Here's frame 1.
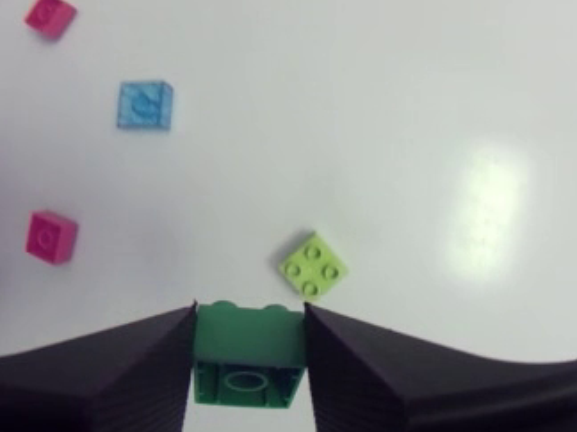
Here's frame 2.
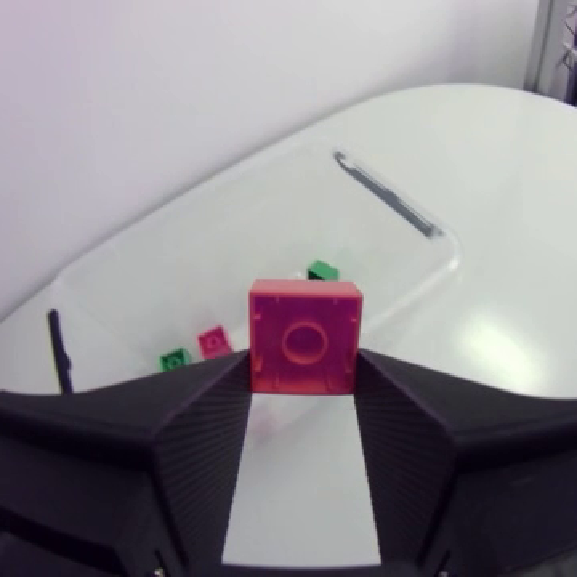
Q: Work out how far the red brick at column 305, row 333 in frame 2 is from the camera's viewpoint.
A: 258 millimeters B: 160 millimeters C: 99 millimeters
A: C
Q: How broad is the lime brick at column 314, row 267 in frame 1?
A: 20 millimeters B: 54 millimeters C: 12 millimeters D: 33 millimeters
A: D
